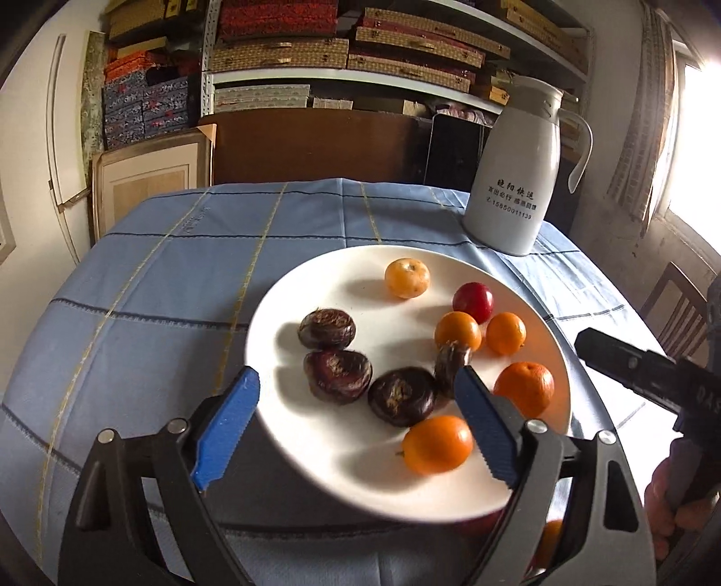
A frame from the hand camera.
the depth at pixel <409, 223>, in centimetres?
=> 43.3 centimetres
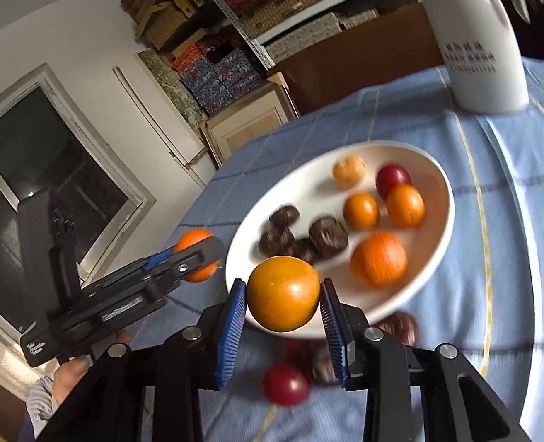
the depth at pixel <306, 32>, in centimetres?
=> 95.6 centimetres
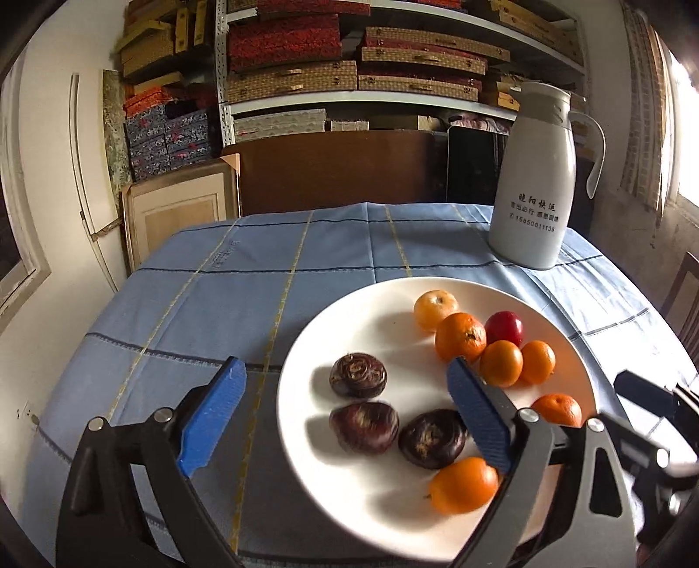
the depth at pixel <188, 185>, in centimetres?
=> 94.0 centimetres
